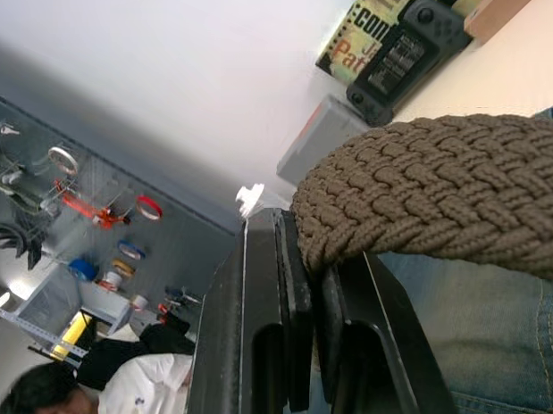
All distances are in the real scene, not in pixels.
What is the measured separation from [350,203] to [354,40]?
0.620 m

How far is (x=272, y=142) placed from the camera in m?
0.861

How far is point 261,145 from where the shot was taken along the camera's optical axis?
879 millimetres

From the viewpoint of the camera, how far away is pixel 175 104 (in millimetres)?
870

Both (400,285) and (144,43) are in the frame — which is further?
(144,43)

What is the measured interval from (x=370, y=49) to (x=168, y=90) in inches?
19.35

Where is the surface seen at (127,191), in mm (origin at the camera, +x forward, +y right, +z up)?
(1008, -431, 45)

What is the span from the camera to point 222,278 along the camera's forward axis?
0.065m

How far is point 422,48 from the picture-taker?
0.536 metres

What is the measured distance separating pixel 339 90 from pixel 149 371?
1.206m

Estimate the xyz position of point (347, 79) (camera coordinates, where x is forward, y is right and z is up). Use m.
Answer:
(0.652, 0.133, 0.238)

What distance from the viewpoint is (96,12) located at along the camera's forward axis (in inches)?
30.24

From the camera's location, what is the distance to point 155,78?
0.834 meters

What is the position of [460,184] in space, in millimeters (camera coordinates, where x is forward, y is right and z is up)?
(61, 32, 4)

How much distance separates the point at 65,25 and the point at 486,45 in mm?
874

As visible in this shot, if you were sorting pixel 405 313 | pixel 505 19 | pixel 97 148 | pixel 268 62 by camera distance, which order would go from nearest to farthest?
pixel 405 313 < pixel 505 19 < pixel 268 62 < pixel 97 148

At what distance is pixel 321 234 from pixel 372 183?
0.014 metres

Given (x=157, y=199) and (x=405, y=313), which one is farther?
(x=157, y=199)

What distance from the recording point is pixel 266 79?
751 millimetres

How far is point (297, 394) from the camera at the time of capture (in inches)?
2.50

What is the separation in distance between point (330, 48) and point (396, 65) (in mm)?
129

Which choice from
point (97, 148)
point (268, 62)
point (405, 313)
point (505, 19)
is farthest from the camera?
point (97, 148)

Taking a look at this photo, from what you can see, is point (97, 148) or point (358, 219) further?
point (97, 148)
